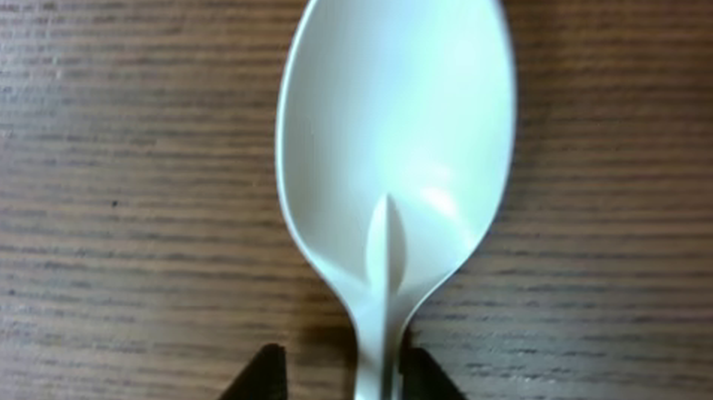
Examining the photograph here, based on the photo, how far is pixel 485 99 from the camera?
7.9 cm

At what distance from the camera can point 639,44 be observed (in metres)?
0.084

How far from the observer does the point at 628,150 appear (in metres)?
0.089

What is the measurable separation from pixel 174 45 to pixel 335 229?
0.043 metres

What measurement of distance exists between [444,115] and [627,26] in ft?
0.118

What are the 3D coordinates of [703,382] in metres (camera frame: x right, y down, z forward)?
(0.073, 0.039, 0.104)

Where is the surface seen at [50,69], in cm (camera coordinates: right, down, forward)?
(-5.5, -2.4, 8.5)

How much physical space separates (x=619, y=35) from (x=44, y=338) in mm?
127

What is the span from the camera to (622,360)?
0.336 feet

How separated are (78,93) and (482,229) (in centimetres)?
7.6

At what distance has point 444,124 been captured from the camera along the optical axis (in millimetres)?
80

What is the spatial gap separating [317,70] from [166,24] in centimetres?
2.9

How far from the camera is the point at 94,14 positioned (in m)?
0.082

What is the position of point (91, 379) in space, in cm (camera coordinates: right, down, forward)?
(-5.8, 3.9, 10.4)

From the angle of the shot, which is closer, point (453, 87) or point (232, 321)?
point (453, 87)

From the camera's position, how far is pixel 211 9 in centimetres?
8.2

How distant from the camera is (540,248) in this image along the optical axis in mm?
95

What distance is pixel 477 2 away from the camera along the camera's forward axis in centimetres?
7.4
